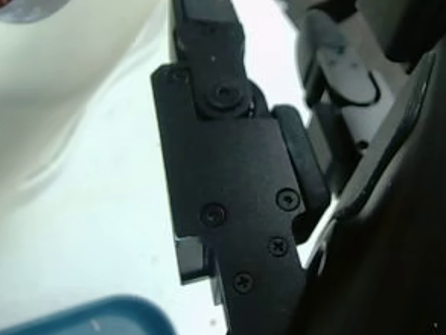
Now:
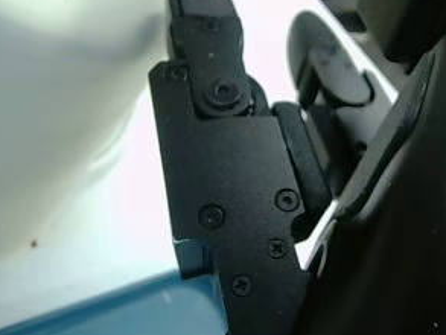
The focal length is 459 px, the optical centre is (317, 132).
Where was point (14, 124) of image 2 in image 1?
out of view
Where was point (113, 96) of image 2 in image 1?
[31, 135]
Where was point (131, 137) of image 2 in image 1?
[71, 156]
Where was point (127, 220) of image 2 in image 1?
[61, 241]
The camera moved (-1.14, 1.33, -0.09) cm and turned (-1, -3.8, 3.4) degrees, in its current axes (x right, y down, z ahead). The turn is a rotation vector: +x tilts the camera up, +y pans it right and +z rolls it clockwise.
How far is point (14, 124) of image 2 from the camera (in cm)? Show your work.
Match in image 1: out of view, so can't triangulate
Depth by eye: about 12.1 cm
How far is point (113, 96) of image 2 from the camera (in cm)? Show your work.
Match in image 1: (31, 135)
Lens distortion: small
Corrected for the turn = (31, 135) rotated by (1, 3.8, -3.4) degrees = (72, 142)
Shift in y = 142 - 96 = 46 px
Pixels from centre = 142 - 132 = 10 px
Depth = (focal length * move down - pixels from centre * move ahead) / shift = (459 * 1.33 - 10 * (-0.09)) / 46 = (610.47 - (-0.9)) / 46 = 611.37 / 46 = 13.3 cm
